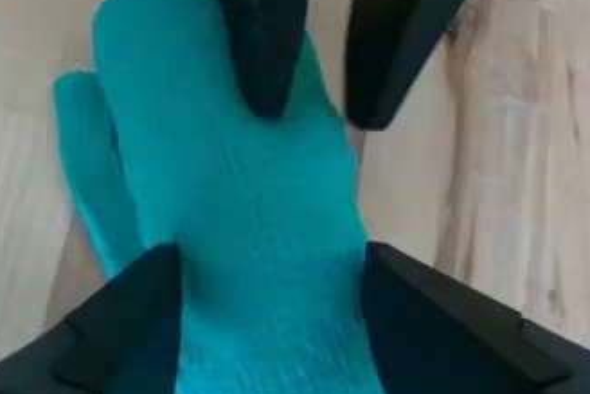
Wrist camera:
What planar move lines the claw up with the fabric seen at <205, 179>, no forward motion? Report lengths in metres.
0.013 metres left and 0.018 metres up should do it.
